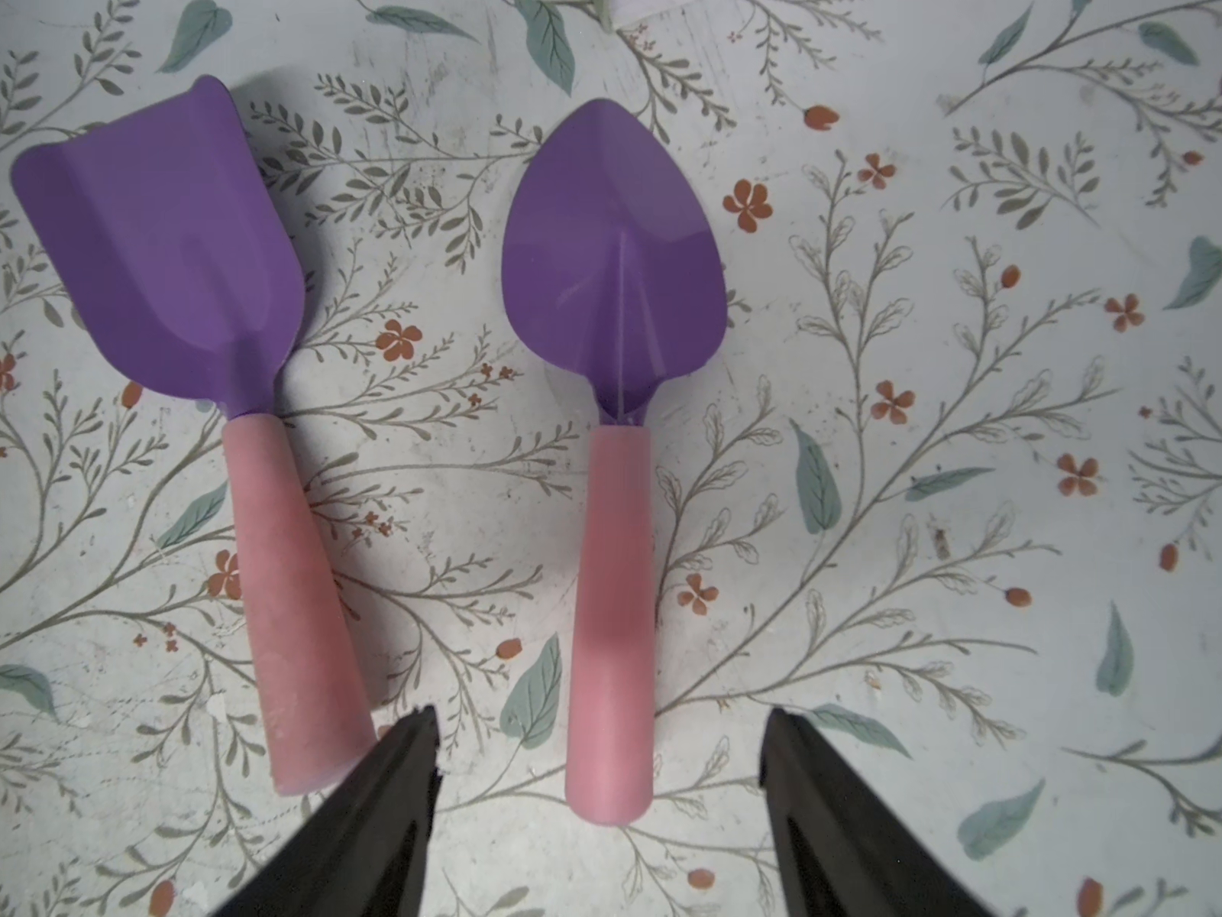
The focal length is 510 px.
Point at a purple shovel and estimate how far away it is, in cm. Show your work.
Pixel: (143, 199)
Edges: (113, 122), (368, 707)
Size in pixels = sqrt((368 - 113)**2 + (707 - 122)**2) = 638 px
True size ~ 18.9 cm
Distance from the camera = focal length * true size / size in pixels = 510 * 18.9 / 638 = 15.1 cm
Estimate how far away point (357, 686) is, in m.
0.146
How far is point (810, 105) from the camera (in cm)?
18.2
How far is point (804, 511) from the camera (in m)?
0.169
